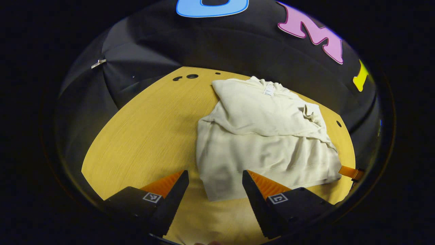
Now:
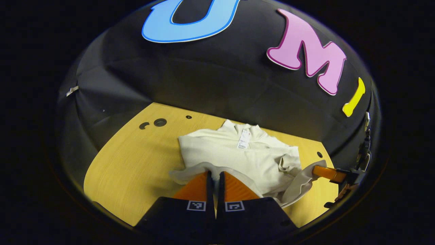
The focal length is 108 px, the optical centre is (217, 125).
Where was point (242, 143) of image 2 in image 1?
[268, 92]
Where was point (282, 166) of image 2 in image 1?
[306, 114]
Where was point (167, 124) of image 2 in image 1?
[198, 77]
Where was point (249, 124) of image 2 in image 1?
[273, 81]
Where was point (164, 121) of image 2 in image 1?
[196, 75]
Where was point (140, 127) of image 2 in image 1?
[174, 79]
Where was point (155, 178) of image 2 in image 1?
[189, 112]
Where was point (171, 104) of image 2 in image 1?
[201, 66]
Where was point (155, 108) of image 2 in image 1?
[185, 69]
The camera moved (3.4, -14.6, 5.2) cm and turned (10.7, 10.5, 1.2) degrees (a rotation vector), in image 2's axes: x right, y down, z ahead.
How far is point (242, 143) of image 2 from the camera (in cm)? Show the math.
Same point in image 1: (268, 92)
Lens distortion: too large to triangulate
Estimated depth ≈ 38.1 cm
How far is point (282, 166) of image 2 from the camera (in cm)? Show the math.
Same point in image 1: (306, 114)
Lens distortion: too large to triangulate
Estimated depth ≈ 28.2 cm
